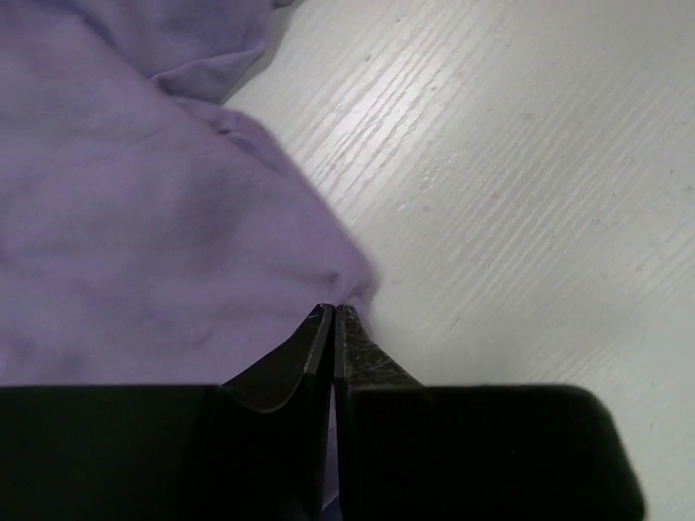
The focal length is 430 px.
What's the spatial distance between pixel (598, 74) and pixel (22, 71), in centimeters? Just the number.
20.5
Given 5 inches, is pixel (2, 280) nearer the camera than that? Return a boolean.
false
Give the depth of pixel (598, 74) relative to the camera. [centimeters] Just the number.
15.1
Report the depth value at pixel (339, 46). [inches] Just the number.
6.5
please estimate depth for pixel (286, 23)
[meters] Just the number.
0.169
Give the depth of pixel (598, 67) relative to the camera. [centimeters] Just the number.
15.1
